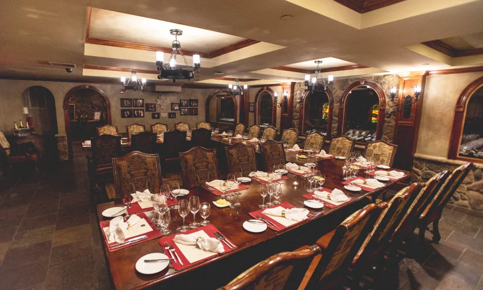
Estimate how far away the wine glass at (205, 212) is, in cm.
182.8
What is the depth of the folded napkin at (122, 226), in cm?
166.2
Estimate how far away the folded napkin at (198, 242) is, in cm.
149.6
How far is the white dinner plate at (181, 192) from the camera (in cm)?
242.4
